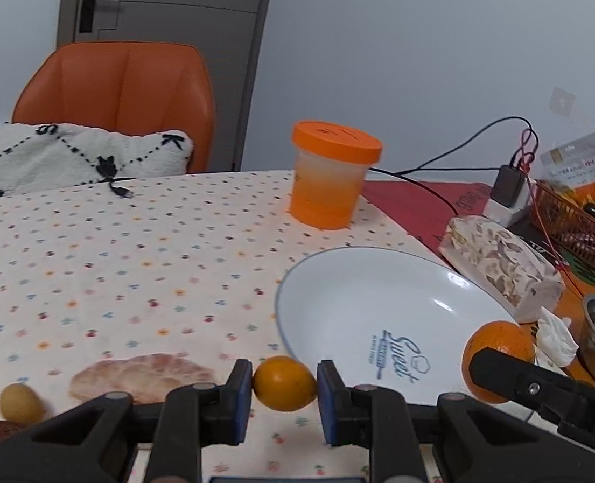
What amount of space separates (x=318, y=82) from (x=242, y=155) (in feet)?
2.133

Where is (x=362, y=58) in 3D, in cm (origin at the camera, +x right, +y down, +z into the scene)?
(20.3, -57.7, 115.8)

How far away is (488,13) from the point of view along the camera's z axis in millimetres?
774

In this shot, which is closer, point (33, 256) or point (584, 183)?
point (33, 256)

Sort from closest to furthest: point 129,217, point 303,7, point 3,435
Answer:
point 3,435
point 129,217
point 303,7

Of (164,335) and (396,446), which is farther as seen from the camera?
(164,335)

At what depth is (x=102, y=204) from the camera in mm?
406

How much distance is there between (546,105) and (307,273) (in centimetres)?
74.4

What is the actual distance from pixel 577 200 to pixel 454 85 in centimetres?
44.1

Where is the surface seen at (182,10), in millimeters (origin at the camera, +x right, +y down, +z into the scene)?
(-449, -939, 1376)

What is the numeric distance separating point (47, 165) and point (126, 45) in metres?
0.355

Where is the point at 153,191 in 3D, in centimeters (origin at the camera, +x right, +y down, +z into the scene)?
(-17.0, -6.1, 45.4)

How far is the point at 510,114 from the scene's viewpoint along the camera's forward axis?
791 millimetres

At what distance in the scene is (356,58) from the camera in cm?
117.9

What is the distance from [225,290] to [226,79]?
60.81 inches

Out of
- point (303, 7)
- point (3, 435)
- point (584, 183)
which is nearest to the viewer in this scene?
point (3, 435)

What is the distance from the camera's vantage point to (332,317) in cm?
30.1

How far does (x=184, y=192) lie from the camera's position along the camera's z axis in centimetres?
46.7

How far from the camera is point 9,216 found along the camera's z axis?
1.149 feet

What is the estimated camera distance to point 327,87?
1.315 metres

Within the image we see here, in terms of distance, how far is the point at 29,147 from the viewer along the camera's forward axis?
2.108 feet

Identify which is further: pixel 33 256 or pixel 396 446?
pixel 33 256

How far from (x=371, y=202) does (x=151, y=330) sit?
0.380 m
